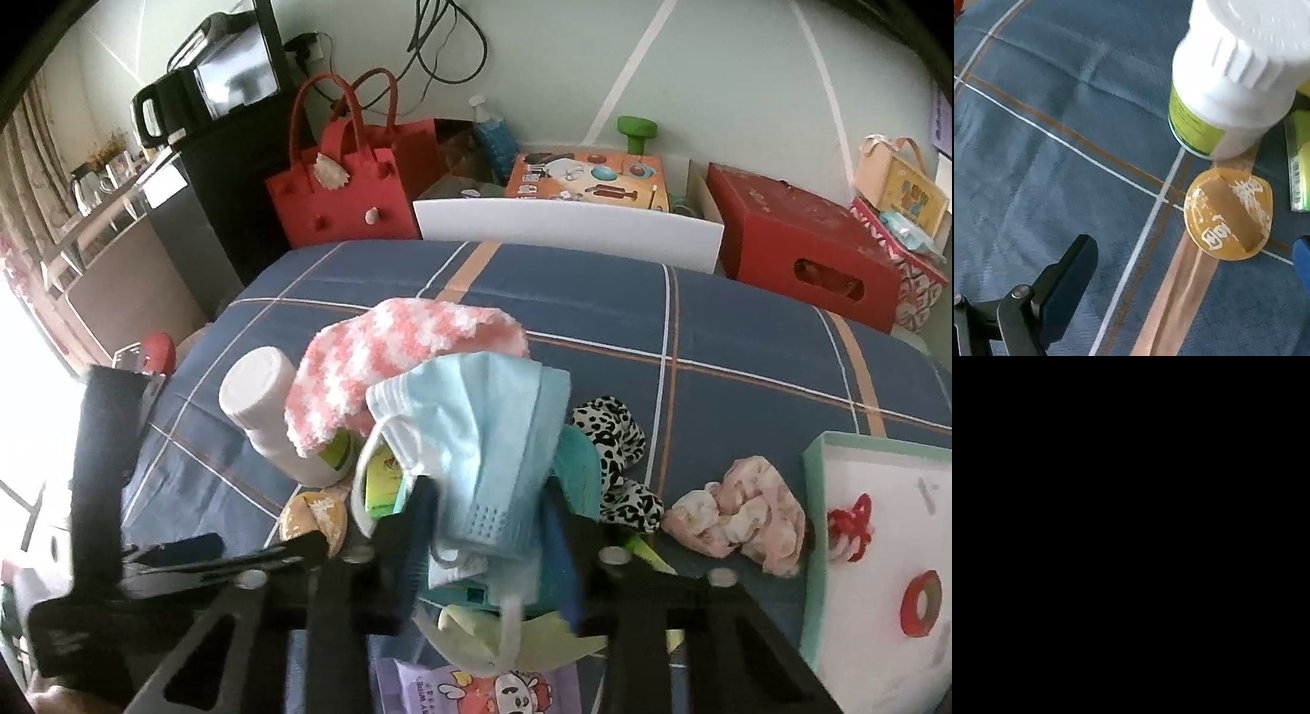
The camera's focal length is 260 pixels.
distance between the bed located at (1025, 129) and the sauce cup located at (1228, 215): 141 mm
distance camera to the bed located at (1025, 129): 169 mm
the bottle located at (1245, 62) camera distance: 65 mm
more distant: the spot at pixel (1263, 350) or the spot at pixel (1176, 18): the spot at pixel (1176, 18)
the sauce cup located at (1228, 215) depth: 128 mm
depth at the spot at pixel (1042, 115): 170 mm
